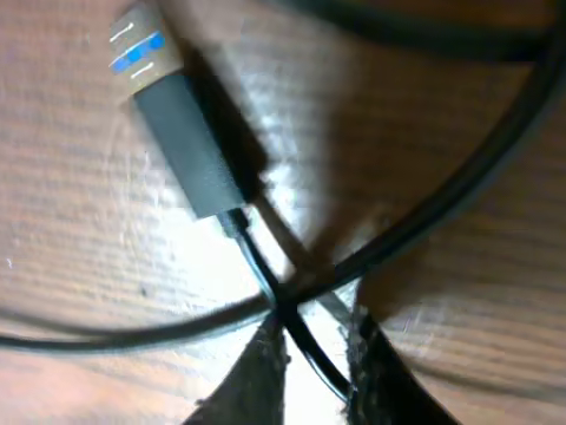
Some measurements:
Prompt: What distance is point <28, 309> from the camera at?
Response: 12.5 centimetres.

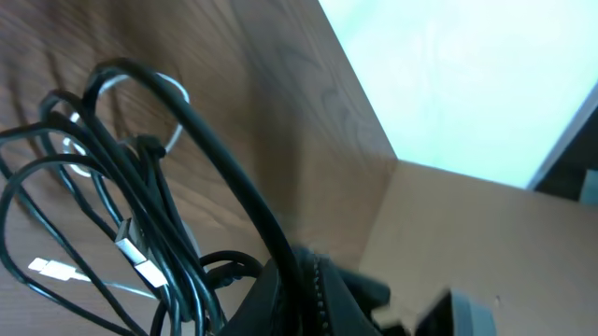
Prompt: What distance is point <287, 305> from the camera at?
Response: 7.5 centimetres.

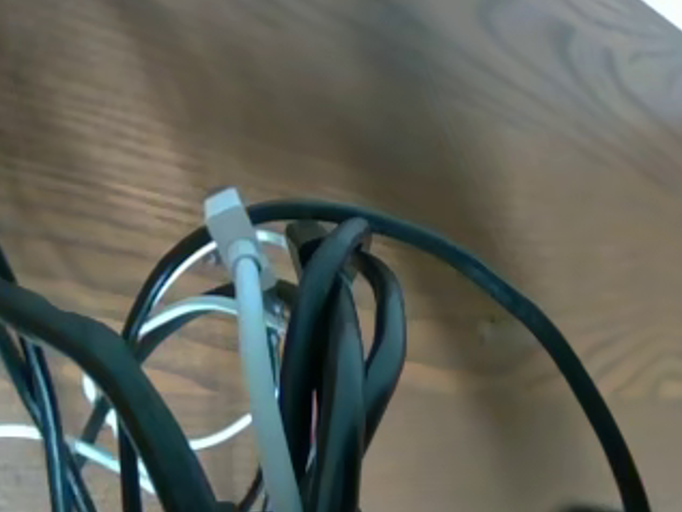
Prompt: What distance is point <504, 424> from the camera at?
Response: 48.9 centimetres.

